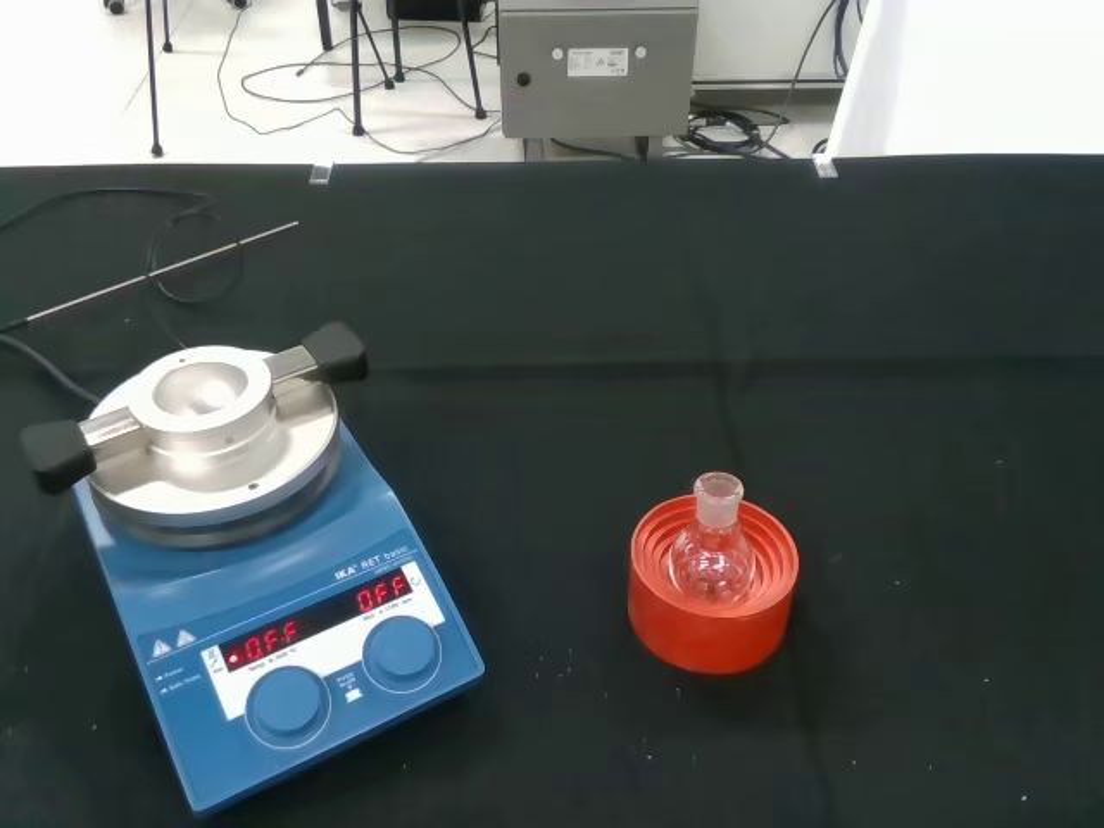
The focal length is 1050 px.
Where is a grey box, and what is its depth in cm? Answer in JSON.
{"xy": [599, 66], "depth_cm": 232.8}
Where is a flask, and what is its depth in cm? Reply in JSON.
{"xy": [711, 545], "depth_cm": 59.0}
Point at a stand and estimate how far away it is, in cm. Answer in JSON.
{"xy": [708, 642], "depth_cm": 57.8}
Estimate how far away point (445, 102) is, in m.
2.830
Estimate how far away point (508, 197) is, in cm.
100.2
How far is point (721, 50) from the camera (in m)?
2.727
